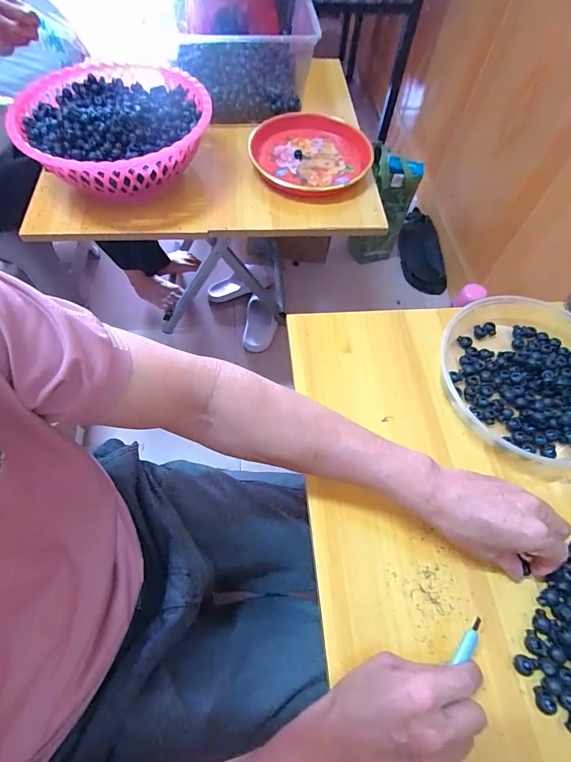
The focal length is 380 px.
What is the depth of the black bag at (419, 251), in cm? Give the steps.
Edge pixels: (414, 207), (433, 295)
Actual span ≈ 30.4 cm
Span in the image = √((433 - 414)² + (295 - 207)²) = 90 px
Depth = focal length · actual span / span in the image = 380 · 30.4 / 90 = 128.4 cm
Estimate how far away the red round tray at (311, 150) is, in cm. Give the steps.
Edge pixels: (249, 155), (373, 155)
Actual span ≈ 22.7 cm
Span in the image = 373 - 249 = 124 px
Depth = focal length · actual span / span in the image = 380 · 22.7 / 124 = 69.6 cm
